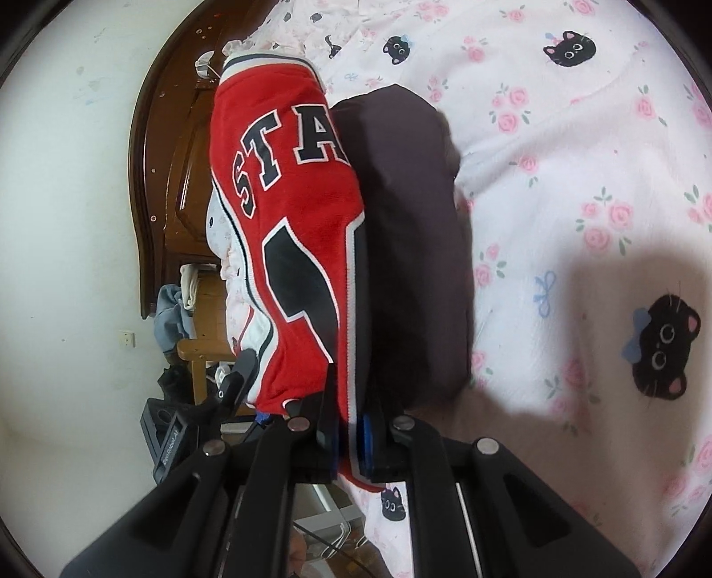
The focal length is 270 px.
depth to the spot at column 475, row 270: 0.12 meters
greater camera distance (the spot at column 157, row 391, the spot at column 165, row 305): the spot at column 157, row 391
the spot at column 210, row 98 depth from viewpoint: 0.74 meters
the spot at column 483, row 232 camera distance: 0.12 meters
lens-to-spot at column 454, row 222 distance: 0.11 meters
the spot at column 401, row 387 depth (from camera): 0.11 meters
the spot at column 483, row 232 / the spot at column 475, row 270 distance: 0.02 meters
